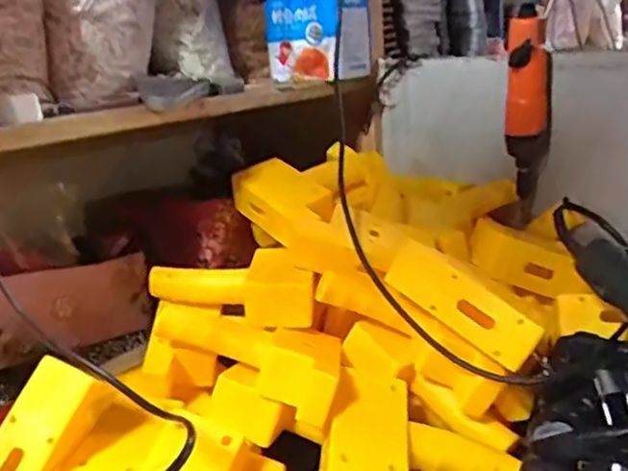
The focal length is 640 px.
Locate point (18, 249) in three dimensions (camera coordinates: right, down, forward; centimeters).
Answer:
(-28.4, 1.3, 61.7)

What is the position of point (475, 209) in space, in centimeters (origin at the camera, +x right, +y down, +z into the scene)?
(20.0, -3.3, 79.4)

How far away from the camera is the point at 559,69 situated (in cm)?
78.2

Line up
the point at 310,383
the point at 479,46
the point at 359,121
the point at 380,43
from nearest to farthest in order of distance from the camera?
the point at 310,383 → the point at 359,121 → the point at 380,43 → the point at 479,46

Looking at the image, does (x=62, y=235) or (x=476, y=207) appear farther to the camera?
(x=476, y=207)

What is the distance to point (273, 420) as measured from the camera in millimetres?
523

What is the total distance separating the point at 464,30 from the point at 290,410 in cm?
129.3

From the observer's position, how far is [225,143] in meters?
1.02

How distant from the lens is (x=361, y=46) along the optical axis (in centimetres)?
89.9

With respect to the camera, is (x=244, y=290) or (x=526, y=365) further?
(x=244, y=290)

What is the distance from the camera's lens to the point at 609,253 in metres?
0.56

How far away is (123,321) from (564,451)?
0.47 meters

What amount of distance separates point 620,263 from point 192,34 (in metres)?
0.54

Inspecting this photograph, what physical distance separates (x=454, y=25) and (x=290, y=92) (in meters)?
1.01

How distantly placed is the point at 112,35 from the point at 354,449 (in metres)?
0.48

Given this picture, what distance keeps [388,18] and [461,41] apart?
57.0cm

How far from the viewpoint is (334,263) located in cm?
58.7

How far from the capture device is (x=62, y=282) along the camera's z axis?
66.5 centimetres

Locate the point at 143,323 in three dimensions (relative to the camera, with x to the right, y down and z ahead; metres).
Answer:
(-0.192, 0.099, 0.723)

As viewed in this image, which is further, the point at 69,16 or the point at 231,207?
the point at 231,207

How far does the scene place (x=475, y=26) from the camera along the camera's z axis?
1.56 metres

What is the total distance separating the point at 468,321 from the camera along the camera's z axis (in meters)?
0.51

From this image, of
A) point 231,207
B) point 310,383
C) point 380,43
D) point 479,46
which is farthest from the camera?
point 479,46
